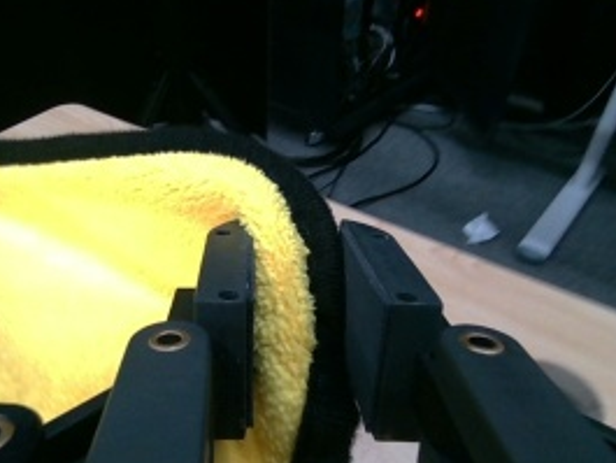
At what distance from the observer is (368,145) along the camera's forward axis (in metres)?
1.69

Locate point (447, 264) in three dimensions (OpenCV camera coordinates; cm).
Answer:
(9.5, 2.3, 35.9)

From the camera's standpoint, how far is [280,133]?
5.808 ft

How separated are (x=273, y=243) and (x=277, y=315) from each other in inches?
0.53

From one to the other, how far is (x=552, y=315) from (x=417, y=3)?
64.51 inches

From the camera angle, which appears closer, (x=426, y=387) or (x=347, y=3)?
(x=426, y=387)

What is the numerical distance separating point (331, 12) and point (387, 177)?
0.49 meters

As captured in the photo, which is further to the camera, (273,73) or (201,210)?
(273,73)

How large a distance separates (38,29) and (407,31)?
1.18 meters

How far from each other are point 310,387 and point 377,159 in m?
1.58

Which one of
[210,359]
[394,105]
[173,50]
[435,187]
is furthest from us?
[394,105]

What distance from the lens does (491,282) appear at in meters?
0.35

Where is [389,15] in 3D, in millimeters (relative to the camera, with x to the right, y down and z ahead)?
(260, -707, 1708)

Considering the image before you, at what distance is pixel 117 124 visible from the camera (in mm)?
521

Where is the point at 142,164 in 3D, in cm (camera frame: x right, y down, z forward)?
(-4.4, -1.8, 13.1)

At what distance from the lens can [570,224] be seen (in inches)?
53.01

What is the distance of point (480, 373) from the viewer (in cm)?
6.4

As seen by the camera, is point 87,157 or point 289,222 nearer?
point 289,222

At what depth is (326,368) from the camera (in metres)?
0.09

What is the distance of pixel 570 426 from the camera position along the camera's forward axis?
0.06 metres

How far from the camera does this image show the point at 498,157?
5.367 feet

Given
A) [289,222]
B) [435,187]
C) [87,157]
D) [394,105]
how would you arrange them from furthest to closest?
[394,105]
[435,187]
[87,157]
[289,222]

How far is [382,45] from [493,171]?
0.54 meters
